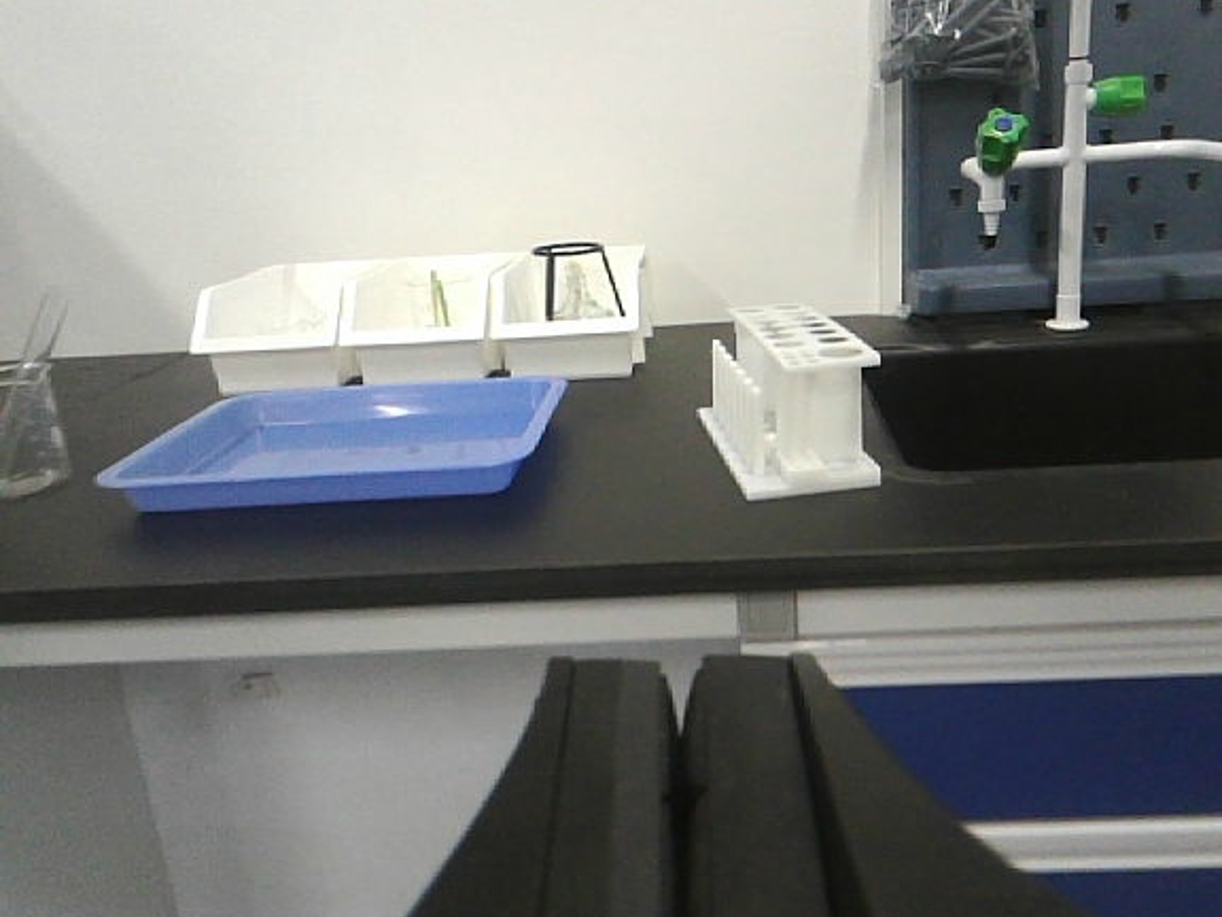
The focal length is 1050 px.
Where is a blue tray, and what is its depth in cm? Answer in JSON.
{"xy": [389, 442], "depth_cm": 93.3}
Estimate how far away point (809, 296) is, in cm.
133.6
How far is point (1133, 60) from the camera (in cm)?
120.3
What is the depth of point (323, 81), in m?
1.289
